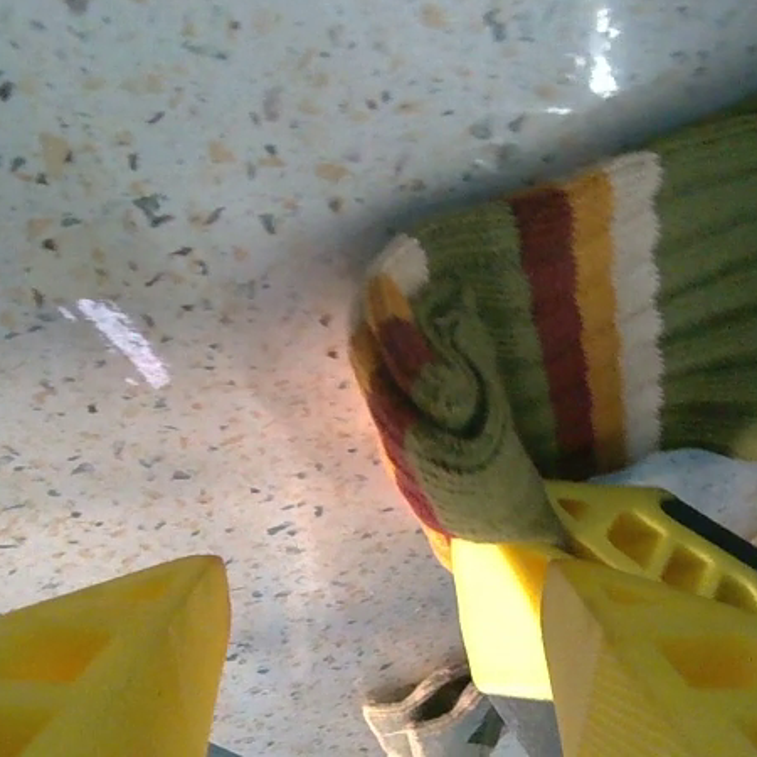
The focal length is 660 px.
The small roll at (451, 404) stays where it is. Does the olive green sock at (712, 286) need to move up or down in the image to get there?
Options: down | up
down
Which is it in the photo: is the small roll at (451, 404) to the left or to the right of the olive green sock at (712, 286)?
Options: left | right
left
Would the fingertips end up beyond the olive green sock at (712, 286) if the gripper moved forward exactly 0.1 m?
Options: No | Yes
Yes
